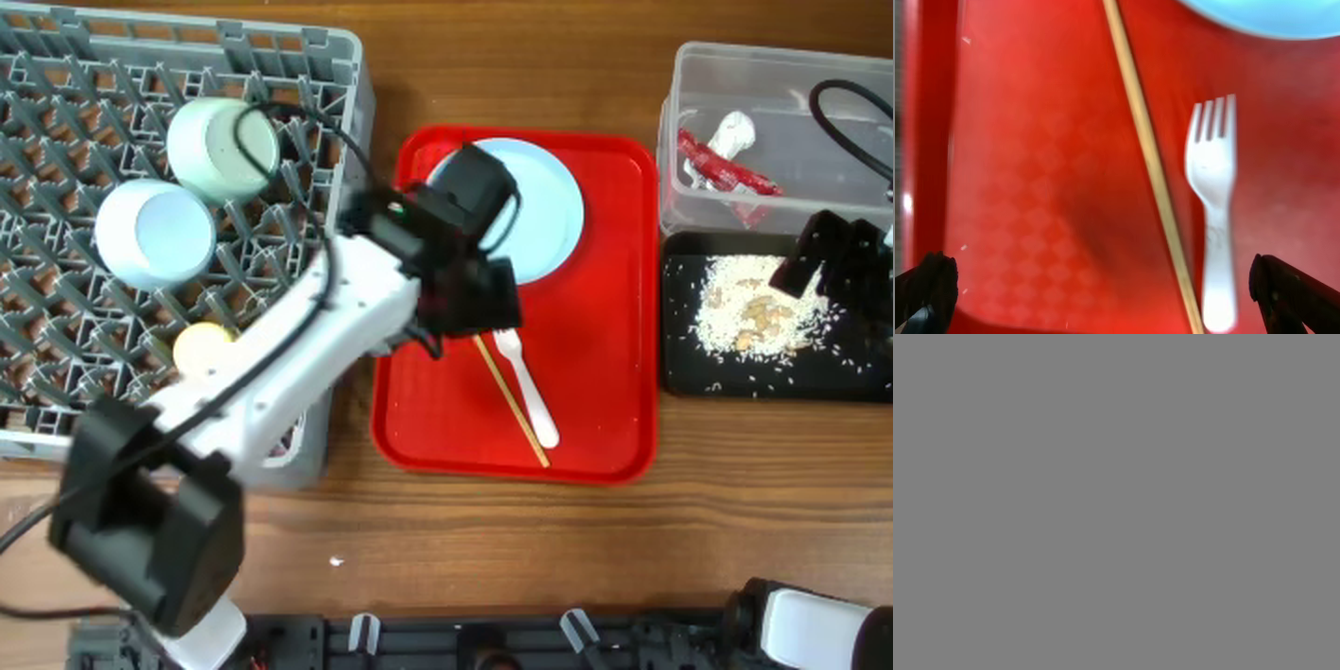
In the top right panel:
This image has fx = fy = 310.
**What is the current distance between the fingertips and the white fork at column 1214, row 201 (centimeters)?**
9

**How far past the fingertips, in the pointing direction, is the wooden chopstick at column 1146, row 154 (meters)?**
0.07

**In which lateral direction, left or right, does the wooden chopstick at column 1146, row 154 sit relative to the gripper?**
right

